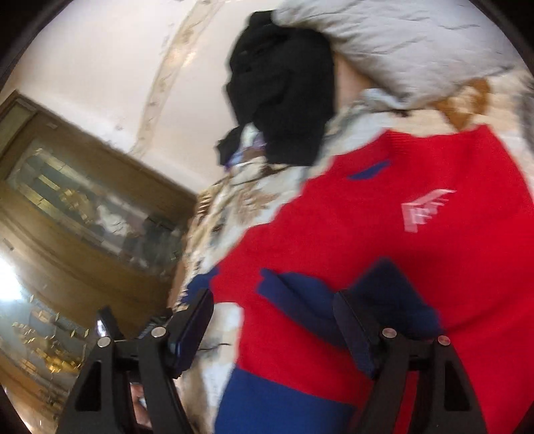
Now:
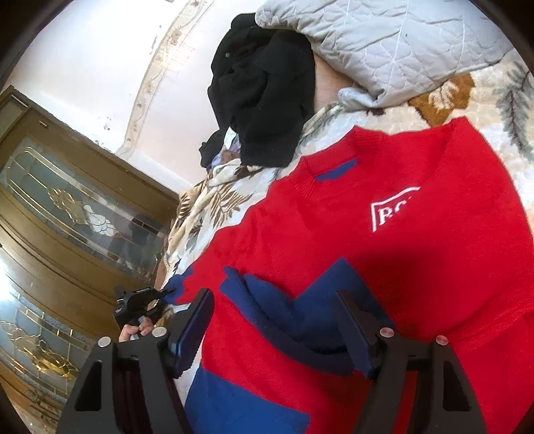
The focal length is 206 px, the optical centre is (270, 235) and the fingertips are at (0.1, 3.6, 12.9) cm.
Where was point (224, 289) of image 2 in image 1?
[258, 288]
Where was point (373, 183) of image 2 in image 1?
[408, 183]
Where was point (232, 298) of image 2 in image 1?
[268, 297]
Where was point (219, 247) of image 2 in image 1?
[250, 246]
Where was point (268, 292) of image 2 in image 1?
[309, 290]
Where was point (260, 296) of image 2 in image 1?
[301, 295]
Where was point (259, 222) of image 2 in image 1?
[292, 221]
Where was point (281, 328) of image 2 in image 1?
[326, 324]
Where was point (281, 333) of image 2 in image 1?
[324, 330]
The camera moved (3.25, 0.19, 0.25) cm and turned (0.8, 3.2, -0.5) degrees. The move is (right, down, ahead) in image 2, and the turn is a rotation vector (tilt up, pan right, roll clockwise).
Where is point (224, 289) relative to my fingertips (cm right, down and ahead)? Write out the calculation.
Same point in image 1: (258, 288)
Lens distortion: too large to triangulate
Depth by eye ≈ 26.0 cm
Right of the camera ≈ -6.1 cm
Down from the camera ≈ 7.1 cm
Offset = (right, down, depth) − fingertips = (-6.1, 7.1, 26.0) − (0.1, 3.6, 12.9) = (-6.2, 3.5, 13.1) cm
Would the fingertips close on that exact spot? no
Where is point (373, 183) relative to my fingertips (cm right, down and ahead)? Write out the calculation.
Same point in image 1: (408, 183)
Lens distortion: too large to triangulate
Depth by eye ≈ 19.1 cm
Right of the camera ≈ 10.8 cm
Down from the camera ≈ -5.4 cm
Offset = (right, down, depth) − fingertips = (10.8, -5.4, 19.1) − (0.1, 3.6, 12.9) = (10.7, -9.0, 6.2) cm
Would the fingertips close on that exact spot? no
